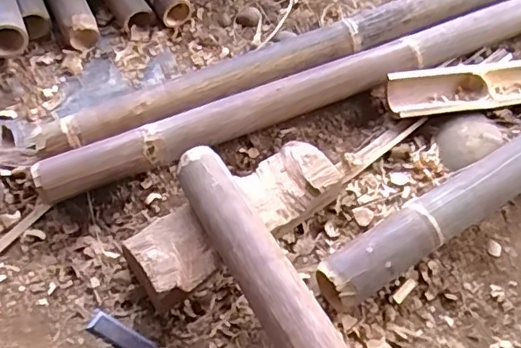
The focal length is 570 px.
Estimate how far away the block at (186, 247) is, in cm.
75.1
